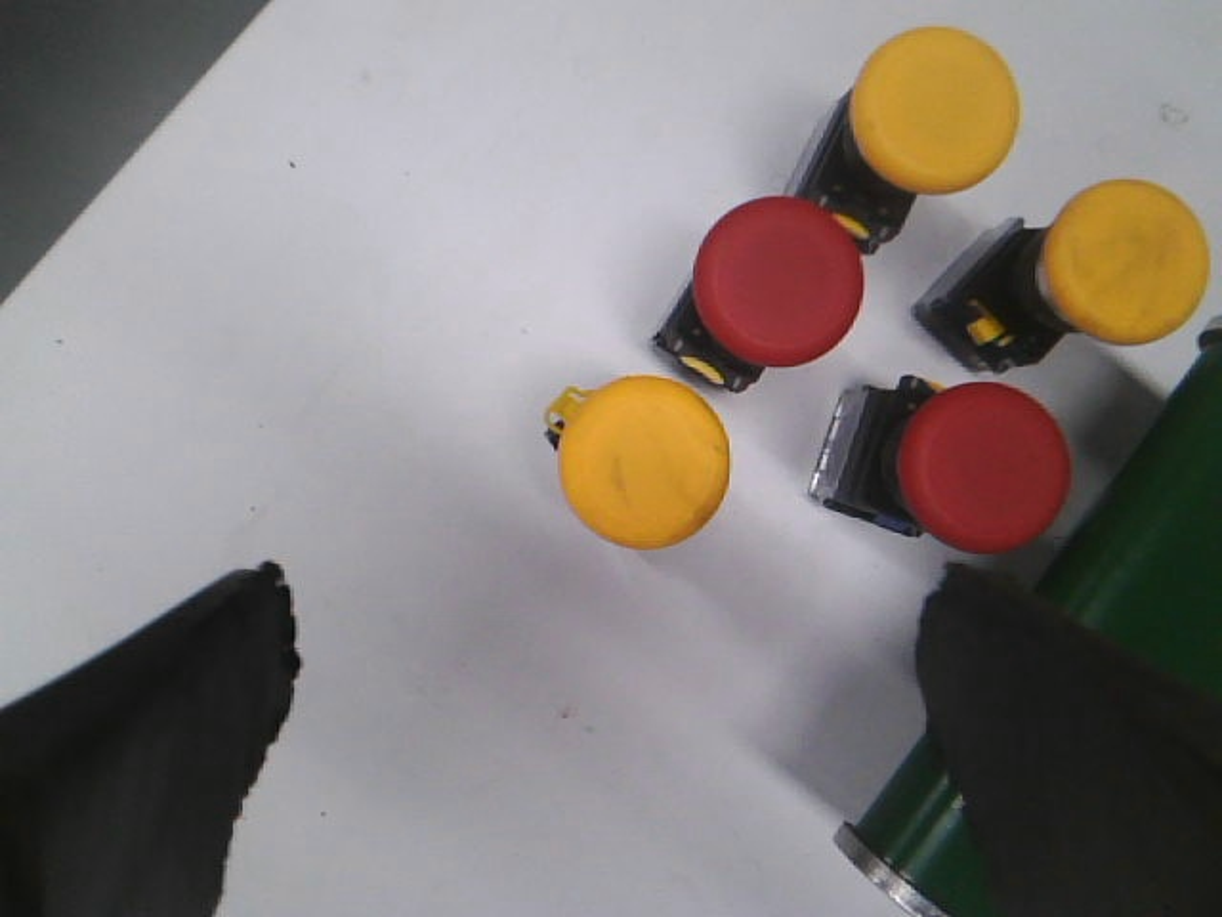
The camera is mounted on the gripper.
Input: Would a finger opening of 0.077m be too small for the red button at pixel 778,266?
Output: no
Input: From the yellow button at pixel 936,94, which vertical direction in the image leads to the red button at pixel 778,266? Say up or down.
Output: down
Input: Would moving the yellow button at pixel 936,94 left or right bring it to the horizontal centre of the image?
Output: left
